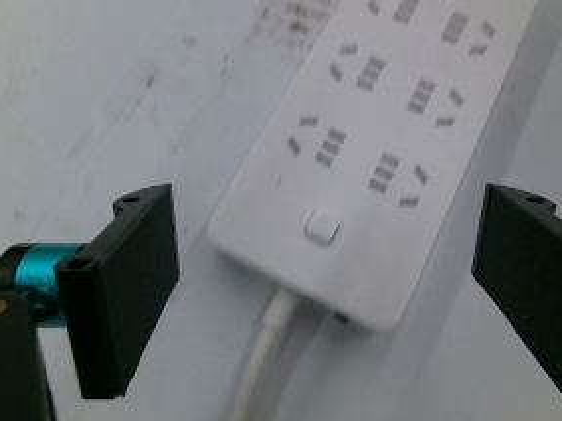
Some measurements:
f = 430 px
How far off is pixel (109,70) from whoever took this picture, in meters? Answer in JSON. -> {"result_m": 0.233}
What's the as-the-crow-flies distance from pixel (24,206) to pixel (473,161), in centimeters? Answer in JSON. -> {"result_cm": 22.3}
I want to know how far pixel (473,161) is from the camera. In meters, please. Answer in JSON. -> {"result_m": 0.213}
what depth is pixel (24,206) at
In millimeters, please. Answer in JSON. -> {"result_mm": 212}
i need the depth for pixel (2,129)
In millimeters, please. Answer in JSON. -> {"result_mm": 224}
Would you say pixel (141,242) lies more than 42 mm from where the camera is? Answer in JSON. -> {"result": true}
